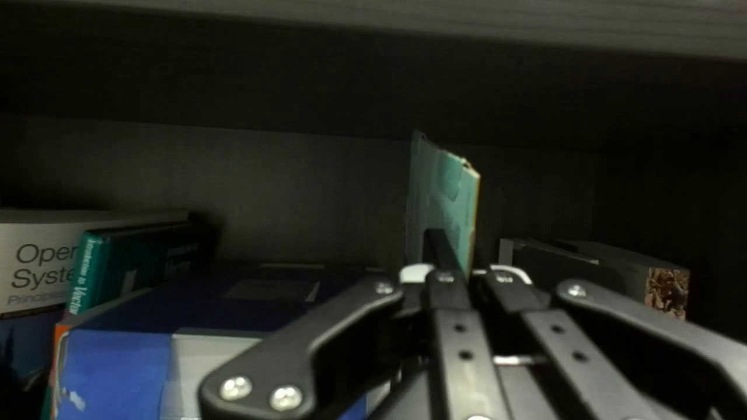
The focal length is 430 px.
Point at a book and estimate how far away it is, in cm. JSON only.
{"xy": [133, 255], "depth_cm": 36.2}
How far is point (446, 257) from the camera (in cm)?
14.2
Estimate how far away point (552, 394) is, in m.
0.085
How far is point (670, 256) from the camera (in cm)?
39.3
